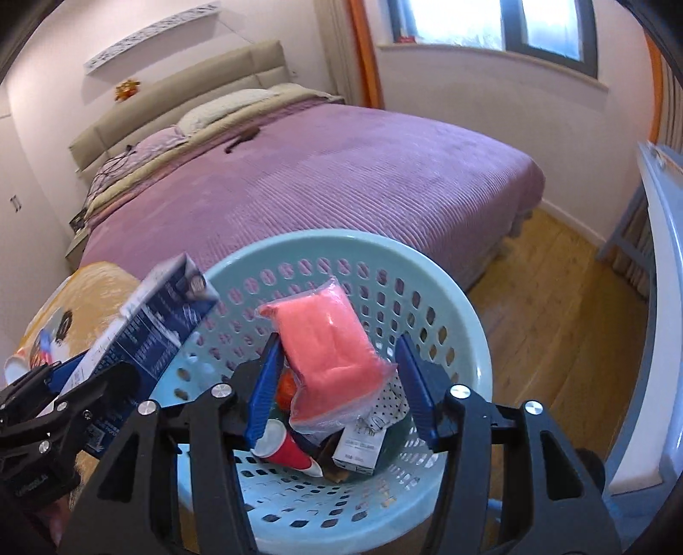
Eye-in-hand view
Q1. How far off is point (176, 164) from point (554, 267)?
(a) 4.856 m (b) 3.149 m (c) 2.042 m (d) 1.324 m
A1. c

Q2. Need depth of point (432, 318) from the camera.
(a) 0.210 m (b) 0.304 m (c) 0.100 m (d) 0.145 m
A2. a

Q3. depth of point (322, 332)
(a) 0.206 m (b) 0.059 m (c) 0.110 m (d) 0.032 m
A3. c

